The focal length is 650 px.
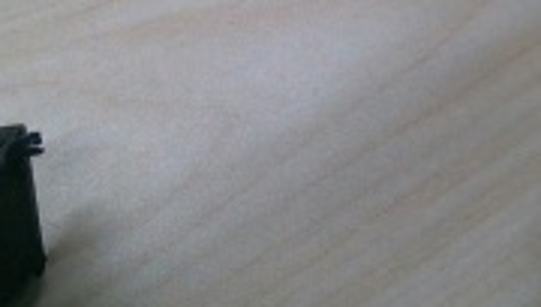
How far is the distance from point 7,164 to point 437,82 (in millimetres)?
71

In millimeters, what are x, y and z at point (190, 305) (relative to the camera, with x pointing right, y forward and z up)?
(-12, 101, -23)

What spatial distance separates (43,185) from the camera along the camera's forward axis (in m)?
0.109

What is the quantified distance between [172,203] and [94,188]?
0.013 m

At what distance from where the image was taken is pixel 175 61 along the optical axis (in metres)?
0.117

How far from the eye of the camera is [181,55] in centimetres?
11.8

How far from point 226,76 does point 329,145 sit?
2.2cm

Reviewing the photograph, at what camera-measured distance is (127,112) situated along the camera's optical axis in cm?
11.3

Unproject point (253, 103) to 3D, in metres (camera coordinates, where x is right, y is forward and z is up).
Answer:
(-0.003, 0.113, 0.009)

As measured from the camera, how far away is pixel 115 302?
10.1cm

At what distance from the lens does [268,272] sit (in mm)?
102

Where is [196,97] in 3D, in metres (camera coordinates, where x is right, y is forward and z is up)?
(-0.013, 0.114, 0.010)

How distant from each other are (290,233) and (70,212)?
3.6 centimetres

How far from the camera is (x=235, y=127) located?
112 mm

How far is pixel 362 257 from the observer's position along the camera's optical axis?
0.103 metres

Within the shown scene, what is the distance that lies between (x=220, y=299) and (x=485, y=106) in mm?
55

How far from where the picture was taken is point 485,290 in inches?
3.93
